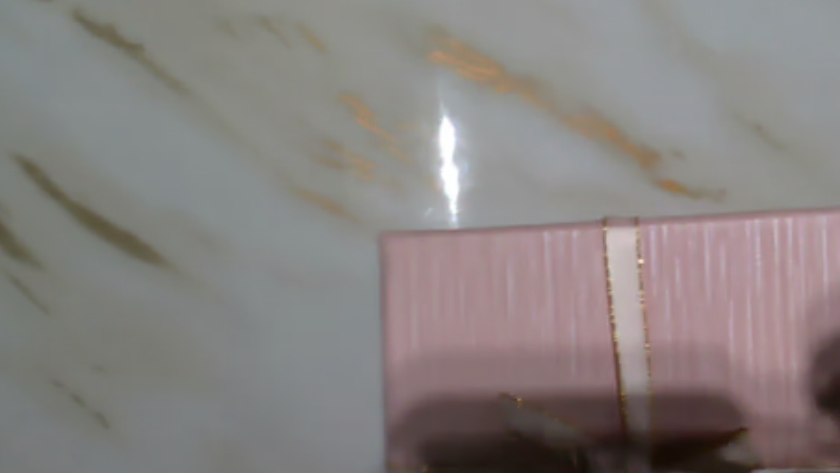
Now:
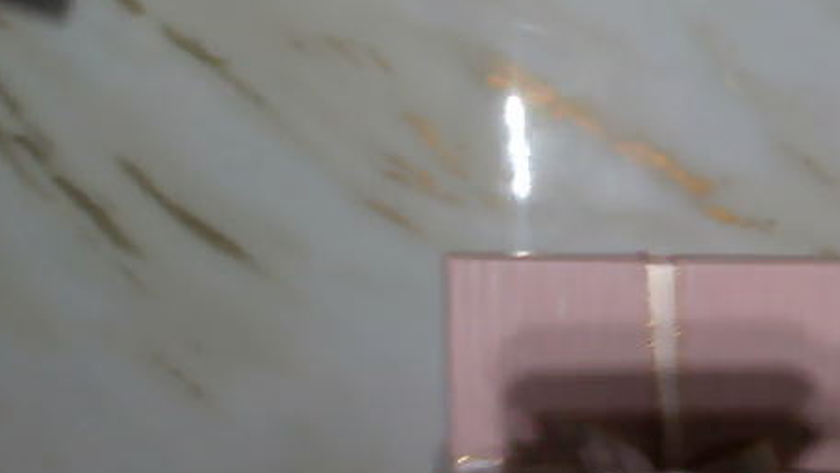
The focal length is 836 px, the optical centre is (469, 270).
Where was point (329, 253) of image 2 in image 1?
[259, 248]
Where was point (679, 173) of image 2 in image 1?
[628, 145]
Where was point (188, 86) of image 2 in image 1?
[93, 73]
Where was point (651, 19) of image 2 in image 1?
out of view
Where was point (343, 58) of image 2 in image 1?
[266, 37]
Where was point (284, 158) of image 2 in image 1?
[205, 147]
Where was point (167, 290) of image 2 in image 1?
[77, 299]
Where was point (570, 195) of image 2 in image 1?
[516, 174]
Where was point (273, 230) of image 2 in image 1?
[195, 227]
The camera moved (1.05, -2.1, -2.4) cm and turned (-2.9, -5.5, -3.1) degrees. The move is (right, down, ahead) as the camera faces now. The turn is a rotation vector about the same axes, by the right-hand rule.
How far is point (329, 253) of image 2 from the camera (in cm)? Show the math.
Match in image 1: (259, 248)
Lens distortion: small
With the camera's turn undone = (259, 248) rotated by (2.9, 5.5, 3.1) degrees = (345, 197)
Shift in y = 197 - 253 = -56 px
Pixels from centre = 197 - 270 = -73 px
Depth = (focal length · move down - pixels from centre · move ahead) / shift = (836 · (-2.1) - (-73) · (-2.4)) / (-56) = (-1755.6 - 175.2) / (-56) = -1930.8 / (-56) = 34.5 cm
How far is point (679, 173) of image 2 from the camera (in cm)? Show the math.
Match in image 1: (628, 145)
Lens distortion: small
With the camera's turn undone = (628, 145) rotated by (2.9, 5.5, 3.1) degrees = (723, 109)
Shift in y = 109 - 173 = -64 px
Pixels from centre = 109 - 270 = -161 px
Depth = (focal length · move down - pixels from centre · move ahead) / shift = (836 · (-2.1) - (-161) · (-2.4)) / (-64) = (-1755.6 - 386.4) / (-64) = -2142 / (-64) = 33.5 cm
